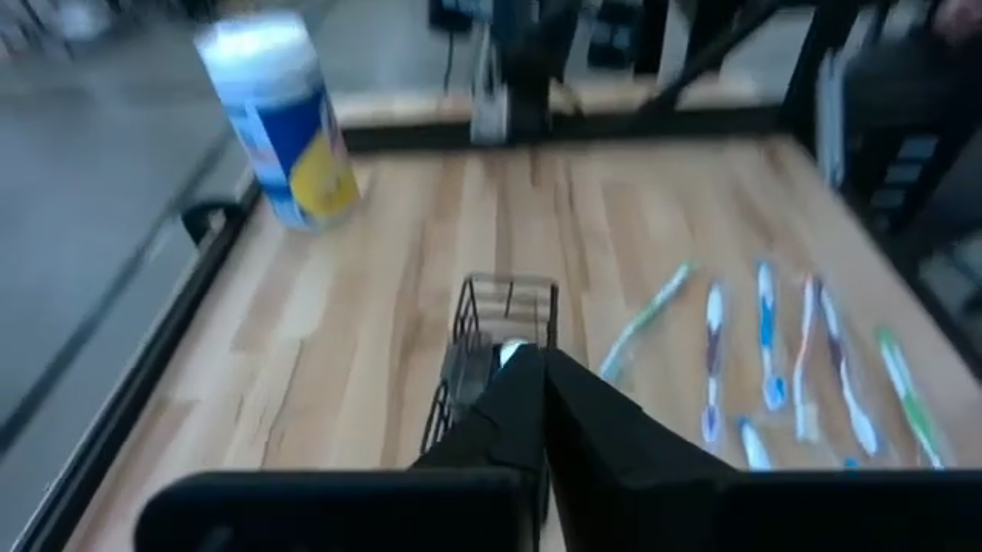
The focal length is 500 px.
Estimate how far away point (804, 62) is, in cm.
68.7
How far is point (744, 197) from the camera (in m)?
0.68
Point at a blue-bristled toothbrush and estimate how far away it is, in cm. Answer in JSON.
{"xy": [775, 388], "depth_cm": 46.1}
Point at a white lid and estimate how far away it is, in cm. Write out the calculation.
Position in the image: (253, 46)
Edge pixels: (203, 59), (309, 38)
Apparent size = sqrt((309 - 203)^2 + (59 - 38)^2) = 108 px
Real size ≈ 11.3 cm
Depth = focal length * real size / apparent size = 500 * 11.3 / 108 = 52.3 cm
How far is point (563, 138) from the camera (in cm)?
80.9
